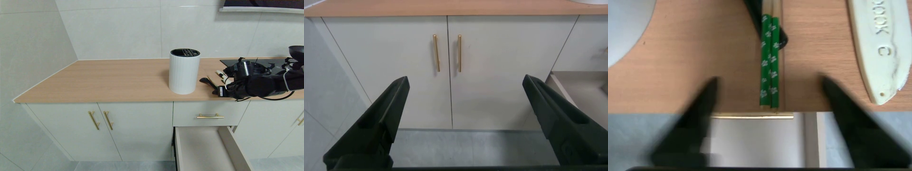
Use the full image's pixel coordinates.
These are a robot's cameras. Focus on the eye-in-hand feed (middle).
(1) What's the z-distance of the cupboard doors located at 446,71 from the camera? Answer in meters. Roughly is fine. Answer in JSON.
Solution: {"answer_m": 0.63}
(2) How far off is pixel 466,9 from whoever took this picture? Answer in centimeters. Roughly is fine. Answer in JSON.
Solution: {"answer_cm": 45}
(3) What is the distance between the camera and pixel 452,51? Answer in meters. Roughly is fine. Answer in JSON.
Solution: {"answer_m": 0.56}
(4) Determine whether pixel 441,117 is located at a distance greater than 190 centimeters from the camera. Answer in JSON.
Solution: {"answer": false}
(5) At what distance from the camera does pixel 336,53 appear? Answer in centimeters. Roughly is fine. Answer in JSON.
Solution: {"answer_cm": 59}
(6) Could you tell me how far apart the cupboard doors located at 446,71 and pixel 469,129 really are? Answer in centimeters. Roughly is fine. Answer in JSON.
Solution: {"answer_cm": 57}
